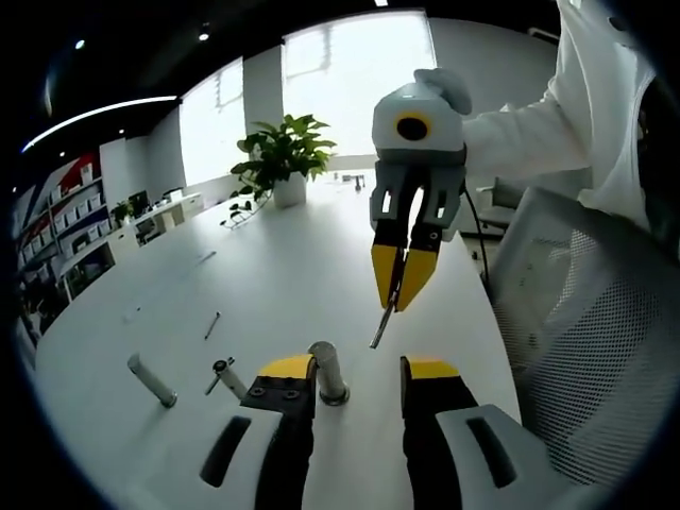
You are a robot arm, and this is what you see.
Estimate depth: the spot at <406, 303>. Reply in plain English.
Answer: The camera is separated from the spot at <406, 303> by 15.5 centimetres.
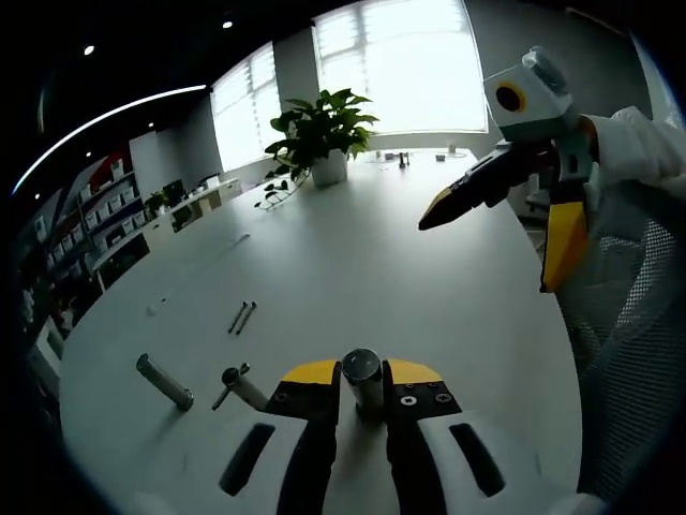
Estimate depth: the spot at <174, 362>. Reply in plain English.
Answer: The camera is separated from the spot at <174, 362> by 18.6 centimetres.
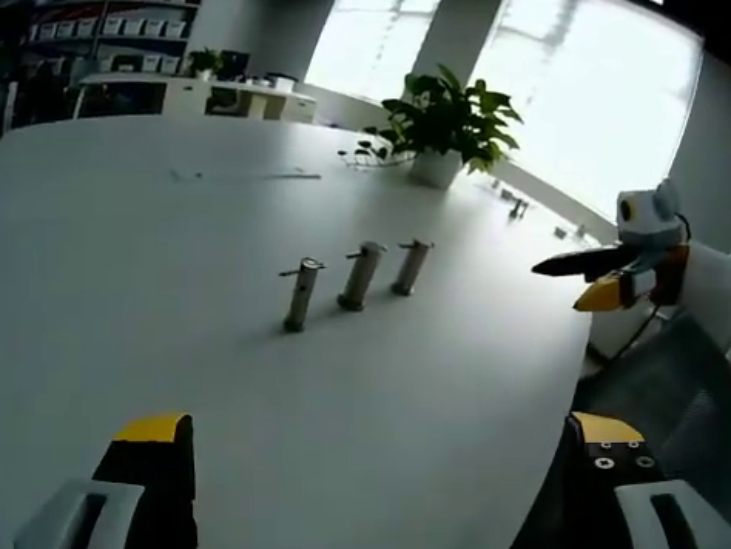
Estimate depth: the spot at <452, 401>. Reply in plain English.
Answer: The camera is separated from the spot at <452, 401> by 24.8 centimetres.
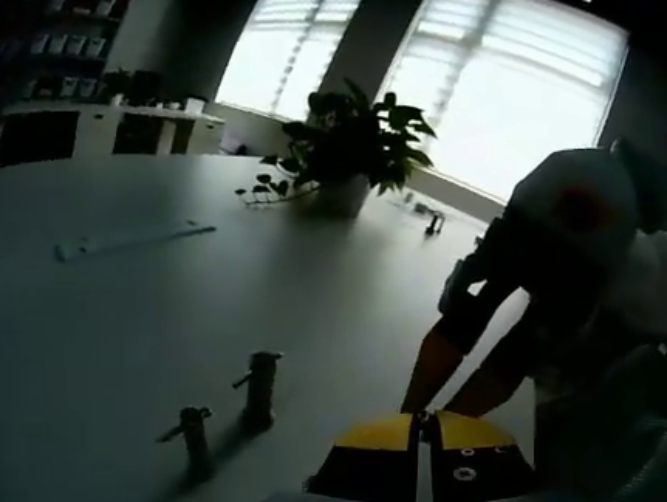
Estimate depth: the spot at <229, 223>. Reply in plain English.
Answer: The camera is separated from the spot at <229, 223> by 60.4 centimetres.
